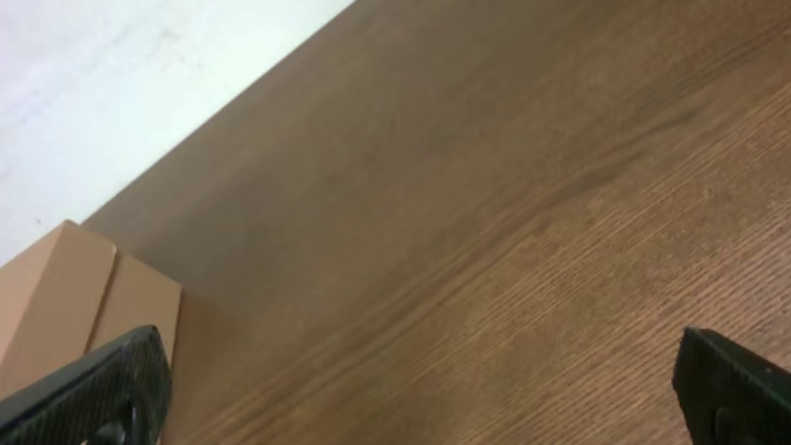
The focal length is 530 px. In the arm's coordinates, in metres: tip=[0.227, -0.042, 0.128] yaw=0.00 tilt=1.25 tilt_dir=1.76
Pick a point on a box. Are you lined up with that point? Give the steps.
Box: at (72, 293)
Where the gripper would land if lowered straight down: below the picture
Gap right in the picture ≈ -0.290 m
Gap up in the picture ≈ 0.126 m
Picture right, in the arm's axes = (cos(yaw), sin(yaw)) = (cos(0.00), sin(0.00)) = (1.000, 0.000)
Picture up, in the arm's axes = (-sin(yaw), cos(yaw)) = (0.000, 1.000)
Move = gap right * picture right + gap up * picture up = -0.290 * (1.000, 0.000) + 0.126 * (0.000, 1.000) = (-0.290, 0.126) m
Goal = tip + move = (0.227, -0.042) + (-0.290, 0.126) = (-0.063, 0.084) m
Length of the move = sqrt((-0.290)^2 + 0.126^2) = 0.316 m
Lined up (within 0.02 m)? 0.316 >= 0.02, so no
